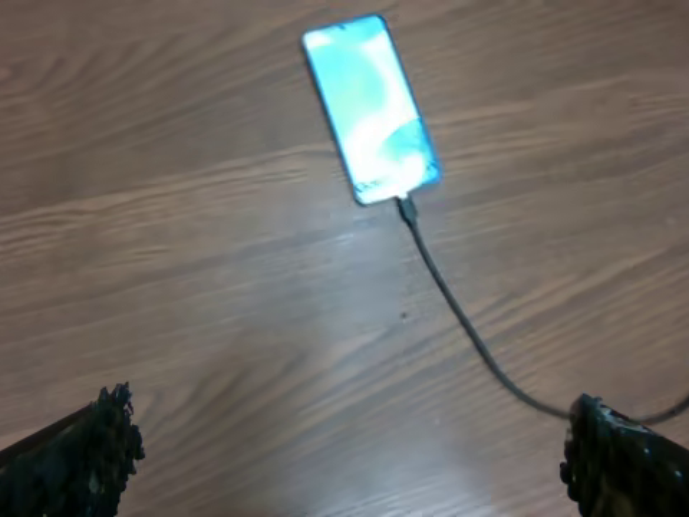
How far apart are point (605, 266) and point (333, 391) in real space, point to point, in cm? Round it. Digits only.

25

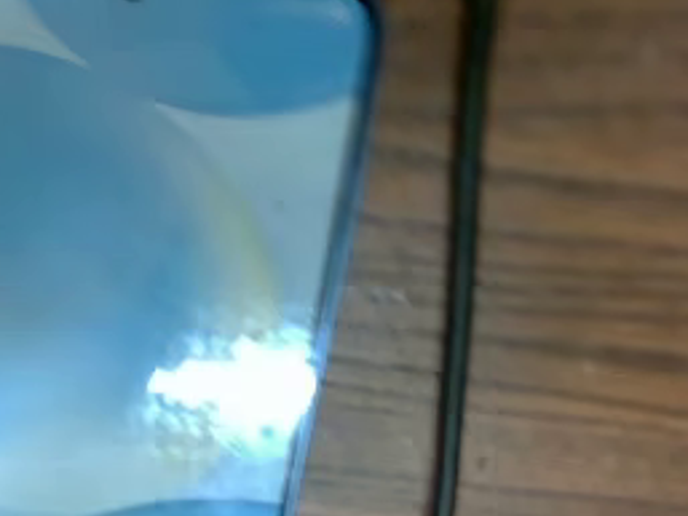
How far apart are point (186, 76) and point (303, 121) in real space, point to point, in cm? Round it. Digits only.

2

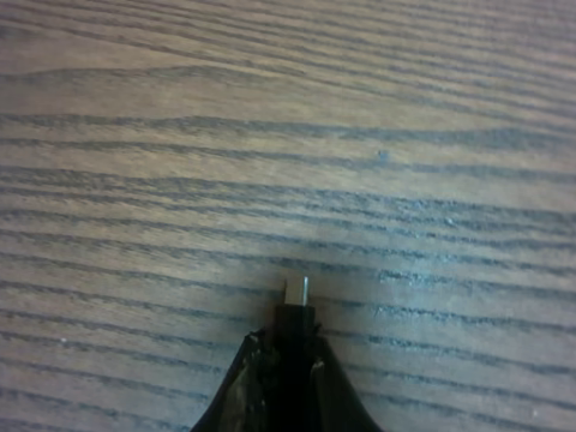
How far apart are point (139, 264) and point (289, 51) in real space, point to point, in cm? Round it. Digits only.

8

